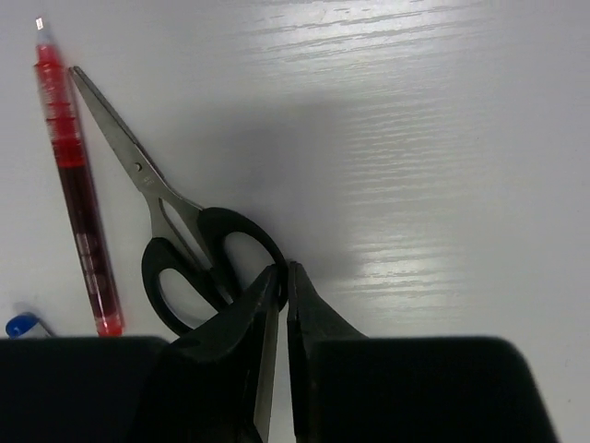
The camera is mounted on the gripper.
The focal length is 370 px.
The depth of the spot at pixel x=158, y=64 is 4.9 in.
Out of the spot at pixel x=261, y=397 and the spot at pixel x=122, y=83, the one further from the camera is the spot at pixel x=122, y=83.
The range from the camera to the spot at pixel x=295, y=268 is 5.4 in.
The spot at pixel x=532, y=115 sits 5.1 in from the camera.
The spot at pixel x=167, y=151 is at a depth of 5.3 in.
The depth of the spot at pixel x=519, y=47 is 4.8 in.
